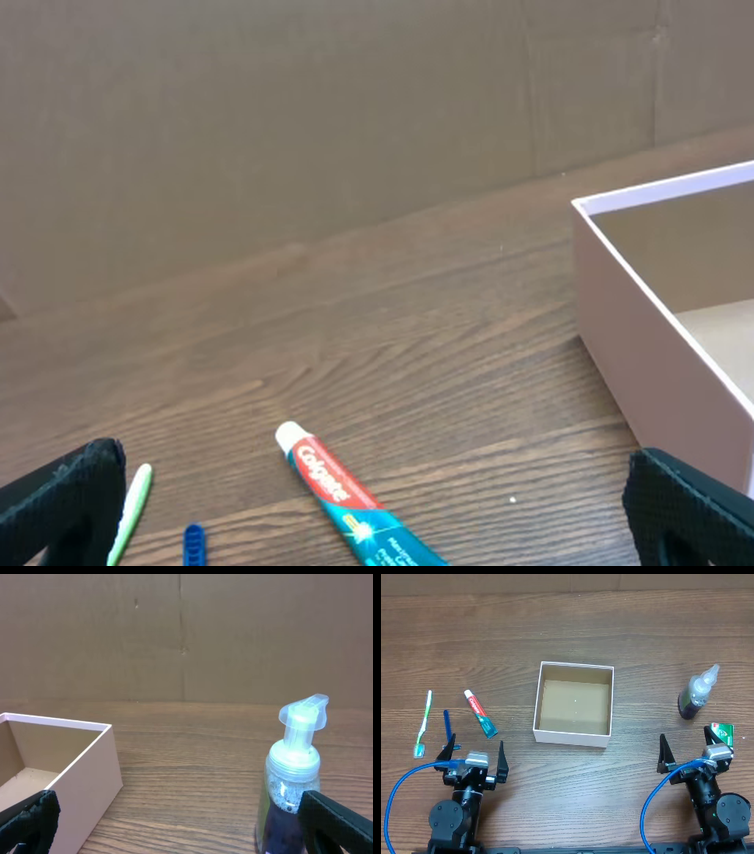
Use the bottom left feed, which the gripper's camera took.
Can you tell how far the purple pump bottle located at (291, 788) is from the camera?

8.1 in

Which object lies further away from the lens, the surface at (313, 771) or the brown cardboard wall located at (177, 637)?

The brown cardboard wall located at (177, 637)

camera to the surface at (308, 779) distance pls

8.0 in

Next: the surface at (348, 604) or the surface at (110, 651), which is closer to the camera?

The surface at (348, 604)

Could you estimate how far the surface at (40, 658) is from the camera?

25.1 in

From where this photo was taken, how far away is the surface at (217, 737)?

19.1 in

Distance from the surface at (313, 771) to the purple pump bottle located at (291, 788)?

0.9 in

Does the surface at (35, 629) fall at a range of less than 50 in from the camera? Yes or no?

Yes

